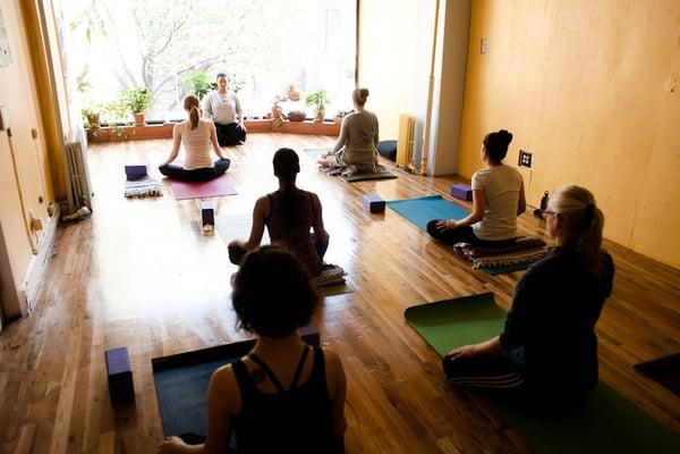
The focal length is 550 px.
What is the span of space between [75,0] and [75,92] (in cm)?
140

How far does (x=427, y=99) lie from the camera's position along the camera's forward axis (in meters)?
5.76

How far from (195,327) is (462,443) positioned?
148cm

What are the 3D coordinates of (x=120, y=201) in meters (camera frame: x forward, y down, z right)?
(4.92, -0.23, -1.98)

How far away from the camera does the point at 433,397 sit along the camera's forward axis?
235 centimetres

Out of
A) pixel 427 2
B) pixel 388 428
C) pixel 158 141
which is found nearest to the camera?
pixel 388 428

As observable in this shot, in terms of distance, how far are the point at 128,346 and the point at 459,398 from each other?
1.60 meters

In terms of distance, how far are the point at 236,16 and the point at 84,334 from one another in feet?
21.0

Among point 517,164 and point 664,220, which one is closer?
point 664,220

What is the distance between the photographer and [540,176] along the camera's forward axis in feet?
15.8

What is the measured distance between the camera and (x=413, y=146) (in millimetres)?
6148

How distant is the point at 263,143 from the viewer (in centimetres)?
746

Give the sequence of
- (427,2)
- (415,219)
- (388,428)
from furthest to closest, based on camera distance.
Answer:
(427,2) → (415,219) → (388,428)

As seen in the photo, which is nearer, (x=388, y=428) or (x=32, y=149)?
(x=388, y=428)

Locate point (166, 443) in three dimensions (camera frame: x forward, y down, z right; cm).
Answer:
(170, 67, -54)

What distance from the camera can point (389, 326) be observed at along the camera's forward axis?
291 cm

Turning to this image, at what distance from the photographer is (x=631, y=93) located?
384 centimetres

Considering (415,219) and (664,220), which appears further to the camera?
(415,219)

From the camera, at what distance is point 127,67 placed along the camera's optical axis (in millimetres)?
7922

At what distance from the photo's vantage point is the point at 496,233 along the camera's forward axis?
3736 mm

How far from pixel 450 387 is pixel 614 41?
294cm

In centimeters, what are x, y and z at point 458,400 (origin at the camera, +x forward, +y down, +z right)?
(233, 74, 51)

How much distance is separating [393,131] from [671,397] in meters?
5.32
